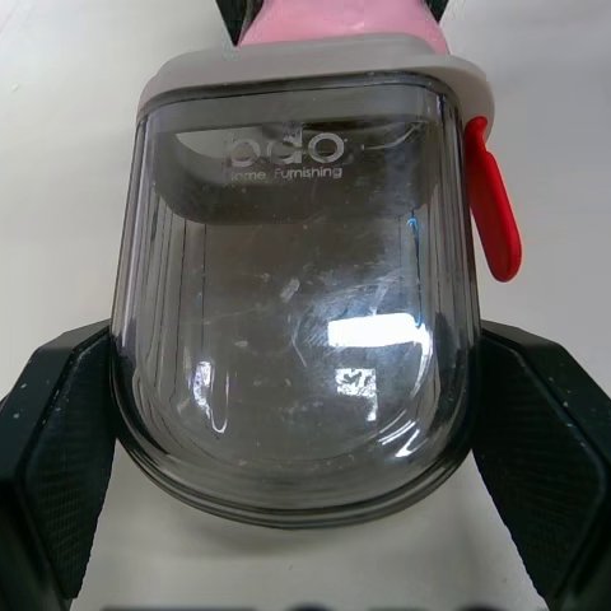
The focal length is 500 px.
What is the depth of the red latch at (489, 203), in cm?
10.1
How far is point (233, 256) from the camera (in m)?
0.091
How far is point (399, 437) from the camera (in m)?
0.078
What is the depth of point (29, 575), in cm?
6.3
